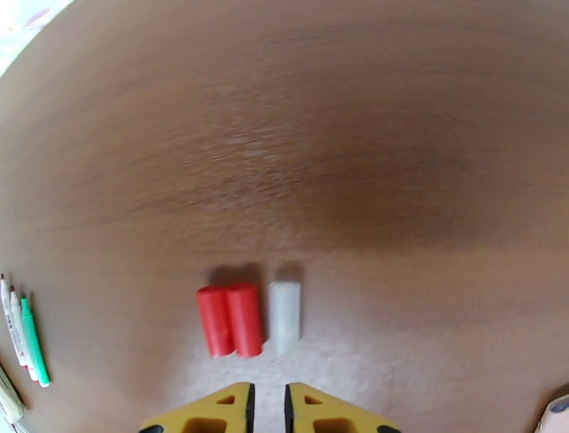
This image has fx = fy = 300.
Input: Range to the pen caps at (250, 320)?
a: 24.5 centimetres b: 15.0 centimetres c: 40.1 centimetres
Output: b: 15.0 centimetres
